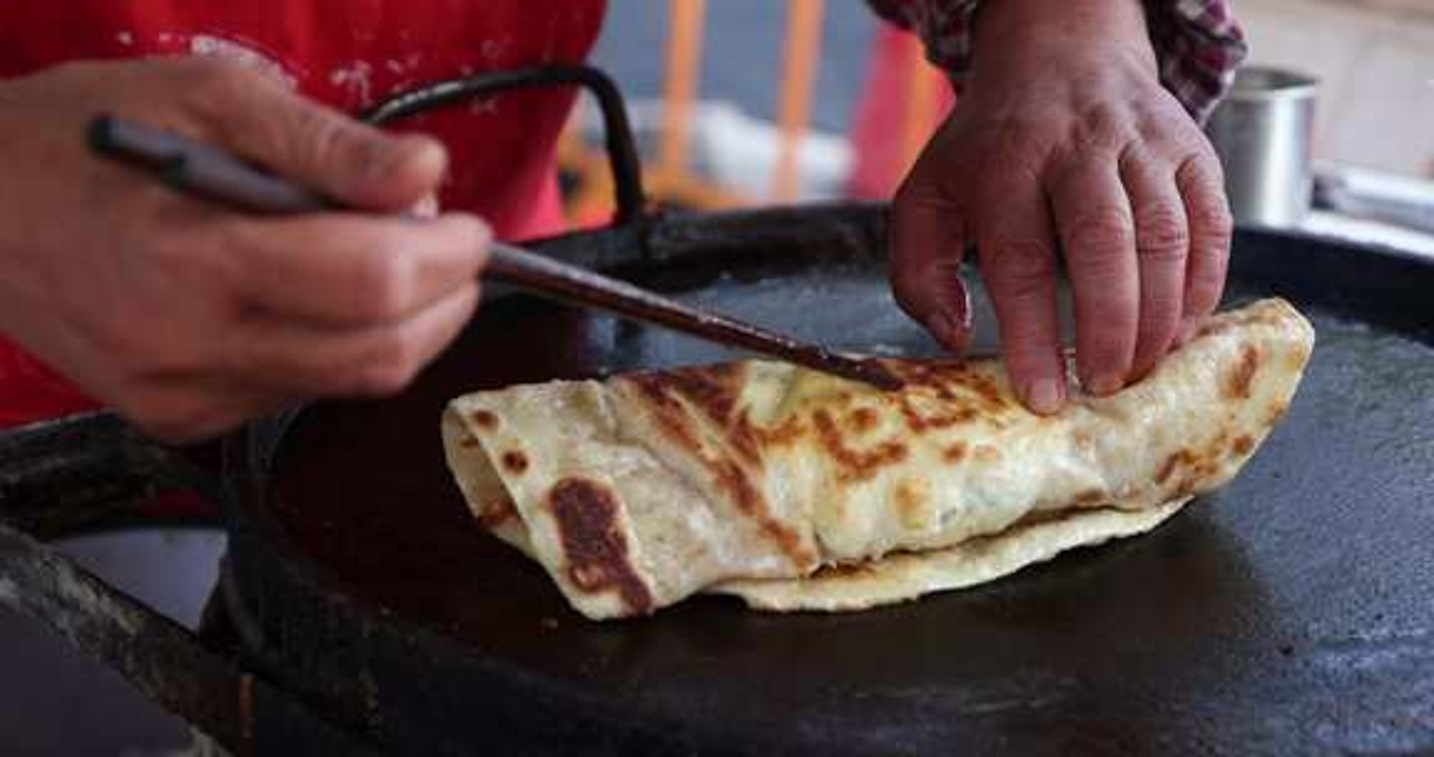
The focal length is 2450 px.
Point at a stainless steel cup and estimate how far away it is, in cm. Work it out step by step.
Position in the image: (1265, 145)
Edges: (1265, 68), (1268, 225)
Span in pixels = √((1268 − 1265)² + (225 − 68)²) = 157 px
Physical span ≈ 7.5 cm
Distance = focal length × physical span / span in pixels = 2450 × 7.5 / 157 = 117.0 cm
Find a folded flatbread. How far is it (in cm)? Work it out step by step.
Position in the image: (855, 471)
Edges: (474, 509), (1288, 404)
Span in pixels = √((1288 − 474)² + (509 − 404)²) = 821 px
Physical span ≈ 26.5 cm
Distance = focal length × physical span / span in pixels = 2450 × 26.5 / 821 = 79.1 cm
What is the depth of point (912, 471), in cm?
78.6
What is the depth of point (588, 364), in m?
0.93
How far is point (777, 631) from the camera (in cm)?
74.5
